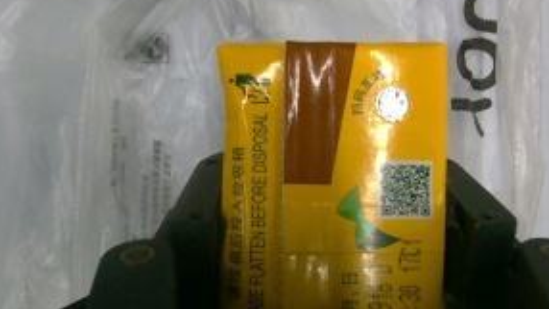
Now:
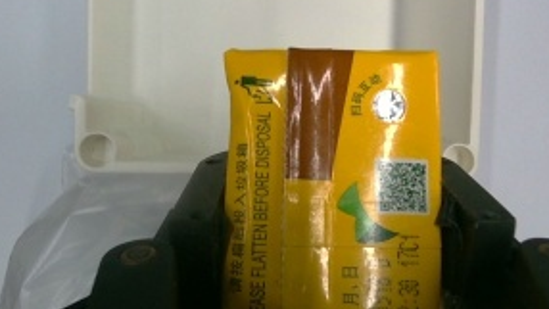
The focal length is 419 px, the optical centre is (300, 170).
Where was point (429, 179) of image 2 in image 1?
moved
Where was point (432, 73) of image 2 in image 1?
moved
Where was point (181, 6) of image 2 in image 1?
out of view
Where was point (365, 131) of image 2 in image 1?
moved
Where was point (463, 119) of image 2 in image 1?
out of view
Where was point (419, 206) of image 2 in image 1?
moved
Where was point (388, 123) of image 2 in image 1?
moved
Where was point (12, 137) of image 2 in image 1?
out of view
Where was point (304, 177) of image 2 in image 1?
moved
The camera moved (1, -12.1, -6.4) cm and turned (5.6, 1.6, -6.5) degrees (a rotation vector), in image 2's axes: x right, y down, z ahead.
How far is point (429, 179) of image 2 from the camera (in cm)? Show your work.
In image 1: it moved, so can't triangulate
Depth by eye ≈ 8.2 cm
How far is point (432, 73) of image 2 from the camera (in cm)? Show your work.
In image 1: it moved, so can't triangulate
Depth by eye ≈ 8.4 cm
